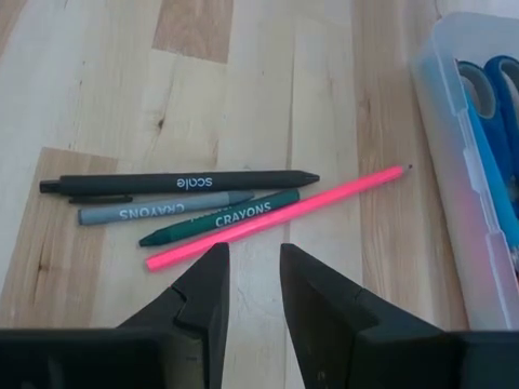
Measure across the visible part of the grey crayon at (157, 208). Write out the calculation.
Physical size ≈ 8.9 cm
Endpoints: (77, 218), (254, 197)
Size in pixels = √((254 - 77)² + (218 - 197)²) = 178 px
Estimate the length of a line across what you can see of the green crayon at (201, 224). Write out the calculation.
Physical size ≈ 8.9 cm
Endpoints: (139, 244), (298, 194)
Size in pixels = √((298 - 139)² + (244 - 194)²) = 167 px
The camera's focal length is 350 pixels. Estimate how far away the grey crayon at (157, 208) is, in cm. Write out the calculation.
Distance from the camera = focal length · physical size / size in pixels = 350 · 8.9 / 178 = 17.5 cm
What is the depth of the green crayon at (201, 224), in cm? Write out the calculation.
Distance from the camera = focal length · physical size / size in pixels = 350 · 8.9 / 167 = 18.7 cm
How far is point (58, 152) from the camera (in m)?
0.178
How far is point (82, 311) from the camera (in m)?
0.159
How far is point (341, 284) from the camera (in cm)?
7.7
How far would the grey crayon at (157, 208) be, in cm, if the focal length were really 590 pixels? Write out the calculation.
Distance from the camera = focal length · physical size / size in pixels = 590 · 8.9 / 178 = 29.5 cm
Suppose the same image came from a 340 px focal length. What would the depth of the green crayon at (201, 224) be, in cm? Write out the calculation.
Distance from the camera = focal length · physical size / size in pixels = 340 · 8.9 / 167 = 18.1 cm
